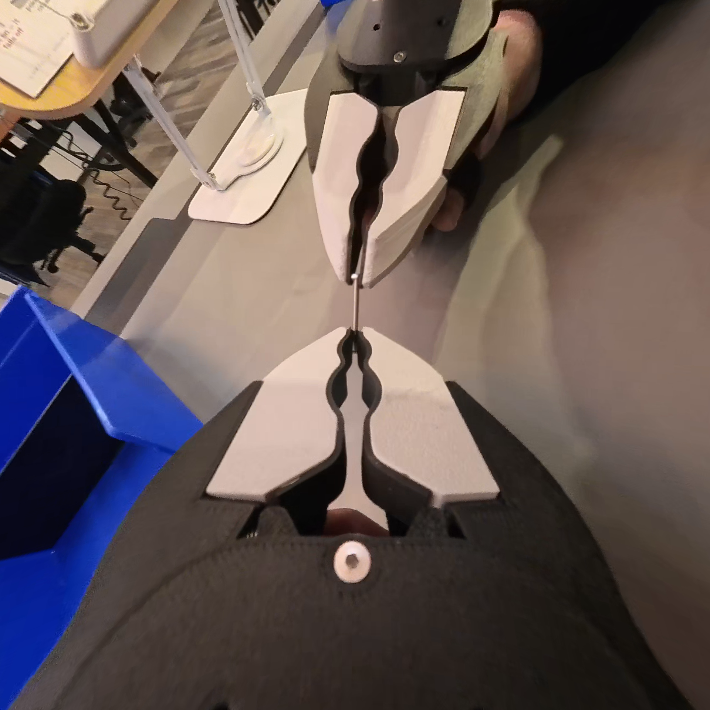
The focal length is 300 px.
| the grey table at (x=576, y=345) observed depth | 174mm |
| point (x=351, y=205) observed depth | 134mm |
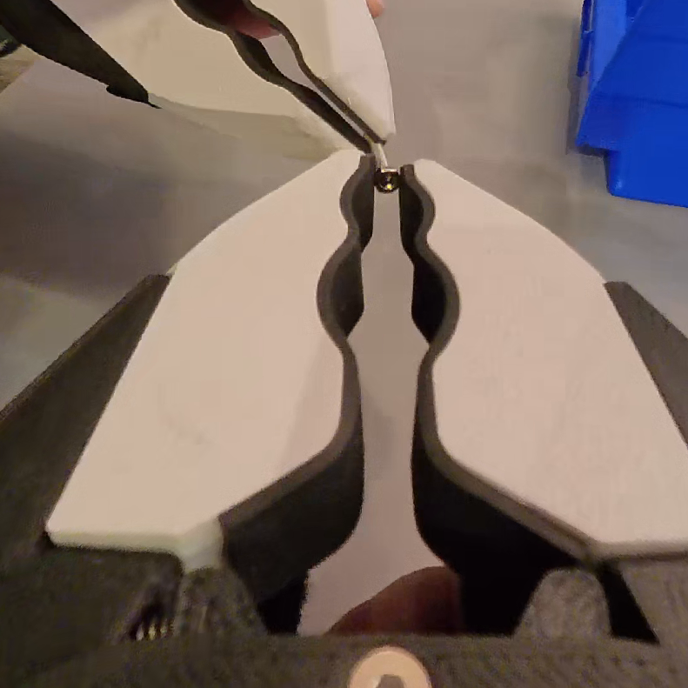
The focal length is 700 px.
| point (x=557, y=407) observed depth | 79mm |
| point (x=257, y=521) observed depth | 72mm |
